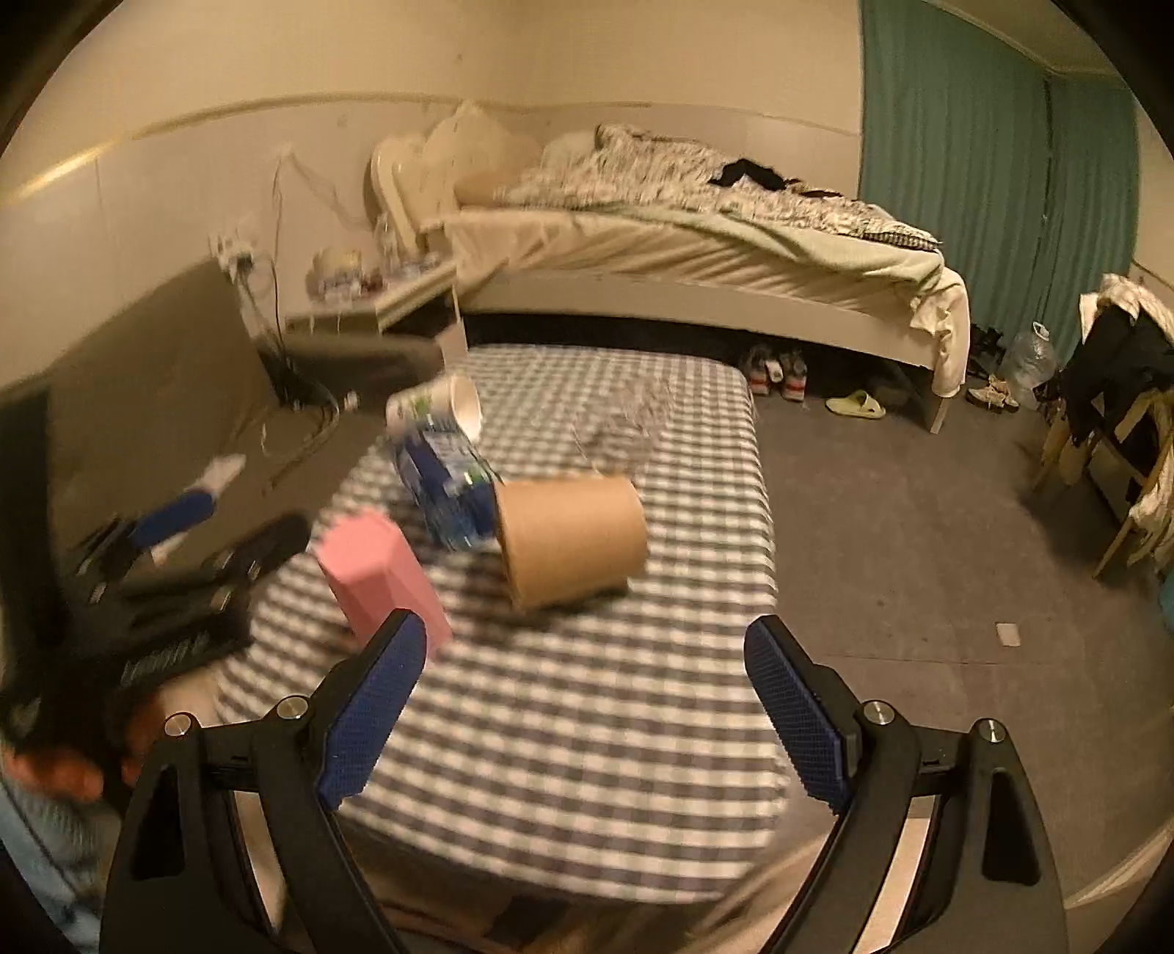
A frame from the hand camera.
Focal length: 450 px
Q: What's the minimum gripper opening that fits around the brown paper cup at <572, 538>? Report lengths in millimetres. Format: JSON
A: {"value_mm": 90}
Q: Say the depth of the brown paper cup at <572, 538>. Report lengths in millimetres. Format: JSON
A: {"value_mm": 268}
